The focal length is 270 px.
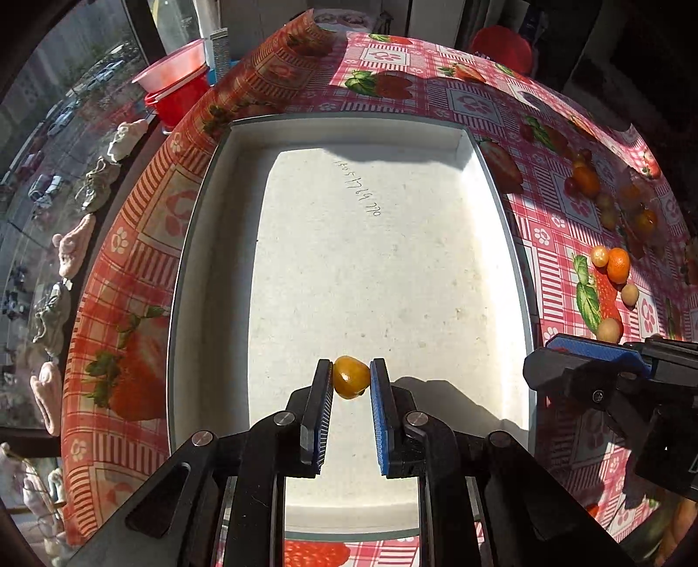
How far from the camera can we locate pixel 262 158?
20.6 centimetres

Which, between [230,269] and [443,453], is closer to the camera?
[443,453]

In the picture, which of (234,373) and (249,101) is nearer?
(234,373)

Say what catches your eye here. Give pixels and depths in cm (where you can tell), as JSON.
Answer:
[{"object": "white tray", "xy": [210, 244], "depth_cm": 17.2}, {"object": "small yellow tomato", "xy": [349, 376], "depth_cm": 11.2}, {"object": "red bucket", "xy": [179, 92]}]

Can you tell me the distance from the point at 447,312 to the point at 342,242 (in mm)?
85

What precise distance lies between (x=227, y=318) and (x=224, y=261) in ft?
0.137

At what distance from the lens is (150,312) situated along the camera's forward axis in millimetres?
155

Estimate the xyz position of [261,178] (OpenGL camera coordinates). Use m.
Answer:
(-0.074, 0.098, -0.199)

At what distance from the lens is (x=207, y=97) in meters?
0.168

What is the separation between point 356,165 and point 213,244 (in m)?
0.129

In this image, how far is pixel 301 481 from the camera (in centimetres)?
13.6

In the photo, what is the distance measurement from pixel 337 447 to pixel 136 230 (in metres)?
0.202

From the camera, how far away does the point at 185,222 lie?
179mm

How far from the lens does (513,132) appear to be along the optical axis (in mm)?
246

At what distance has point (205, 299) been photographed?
0.544 feet

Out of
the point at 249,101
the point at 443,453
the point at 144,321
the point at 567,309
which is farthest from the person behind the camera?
the point at 249,101

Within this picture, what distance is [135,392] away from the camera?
0.137 metres

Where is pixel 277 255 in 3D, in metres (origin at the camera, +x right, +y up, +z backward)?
(-0.051, 0.029, -0.178)
